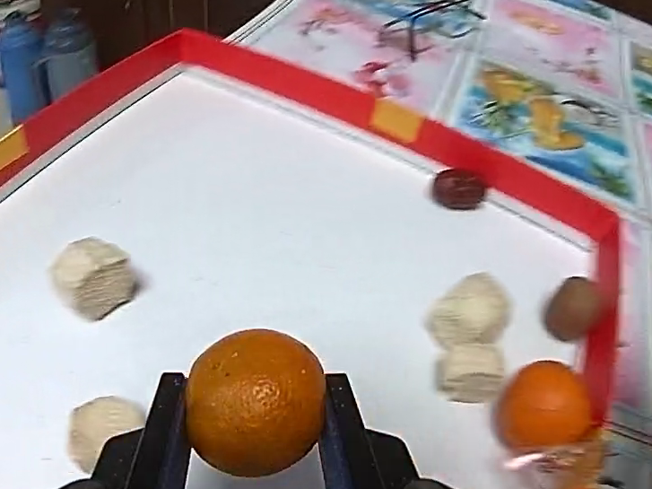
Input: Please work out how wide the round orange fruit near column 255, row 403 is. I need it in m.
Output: 0.028 metres
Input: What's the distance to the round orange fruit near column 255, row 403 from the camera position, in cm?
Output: 10.3 centimetres
